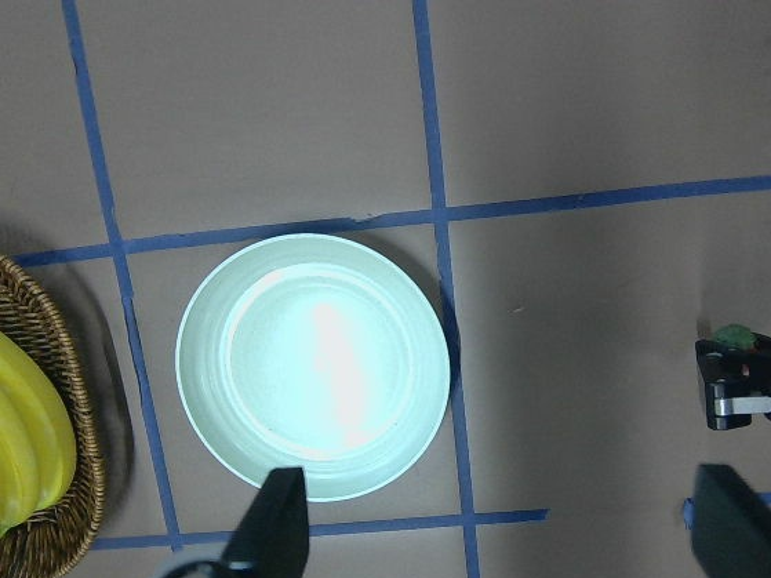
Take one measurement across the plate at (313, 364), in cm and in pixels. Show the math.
Actual span: about 19.3 cm
Edges: (180, 330), (445, 401)
Span in pixels = sqrt((445 - 180)^2 + (401 - 330)^2) = 274 px
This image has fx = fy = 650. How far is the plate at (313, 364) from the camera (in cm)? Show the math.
Distance = focal length * actual span / span in pixels = 650 * 19.3 / 274 = 45.8 cm
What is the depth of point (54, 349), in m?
0.463
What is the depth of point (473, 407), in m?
0.483
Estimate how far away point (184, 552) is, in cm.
51.8
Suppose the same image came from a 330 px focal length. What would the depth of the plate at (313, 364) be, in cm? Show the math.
Distance = focal length * actual span / span in pixels = 330 * 19.3 / 274 = 23.2 cm
